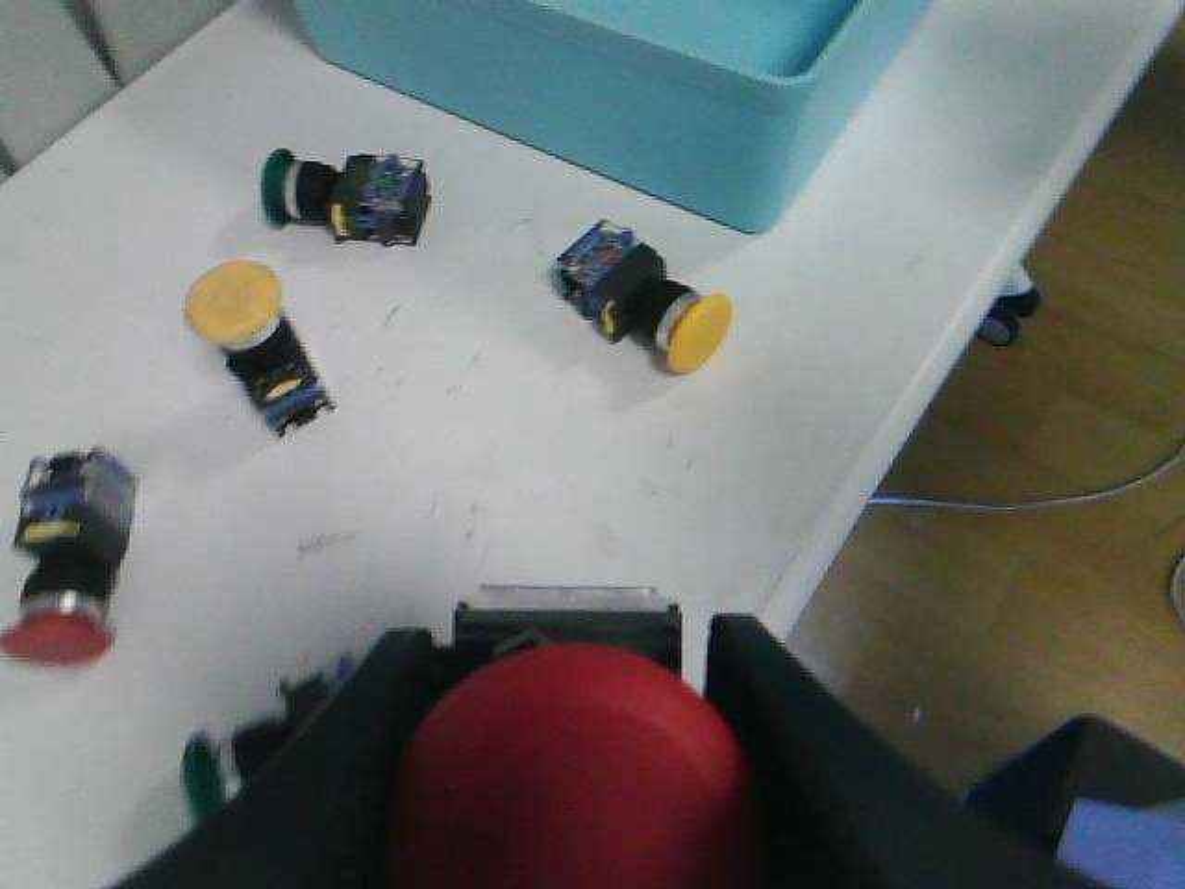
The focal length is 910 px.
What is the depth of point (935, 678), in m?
1.034
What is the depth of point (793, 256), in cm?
42.2
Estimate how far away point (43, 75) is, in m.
0.478
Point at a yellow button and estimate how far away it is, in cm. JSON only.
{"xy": [232, 304], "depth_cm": 34.8}
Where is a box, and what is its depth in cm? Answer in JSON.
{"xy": [710, 102], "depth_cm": 37.3}
